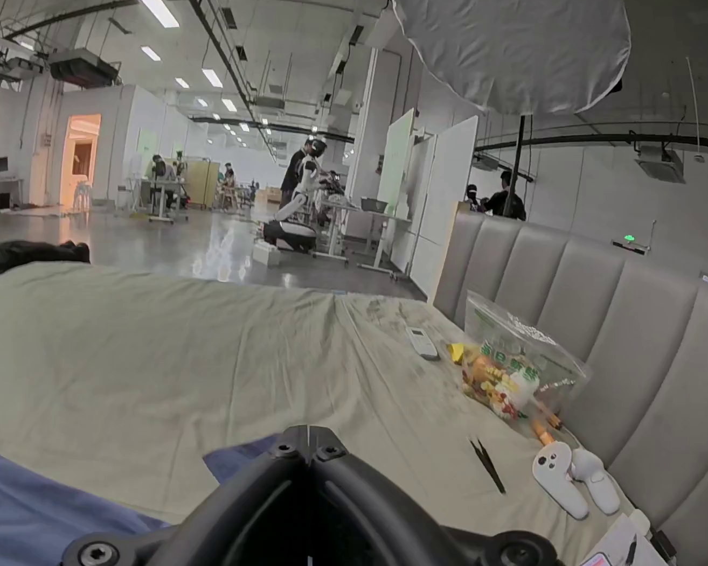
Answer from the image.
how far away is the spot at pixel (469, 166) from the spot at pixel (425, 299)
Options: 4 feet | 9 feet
4 feet
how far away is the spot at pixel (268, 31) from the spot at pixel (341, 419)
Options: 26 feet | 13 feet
26 feet
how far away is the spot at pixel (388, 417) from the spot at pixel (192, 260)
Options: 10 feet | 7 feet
10 feet
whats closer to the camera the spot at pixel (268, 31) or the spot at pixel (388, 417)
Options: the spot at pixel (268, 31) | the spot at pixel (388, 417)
the spot at pixel (388, 417)
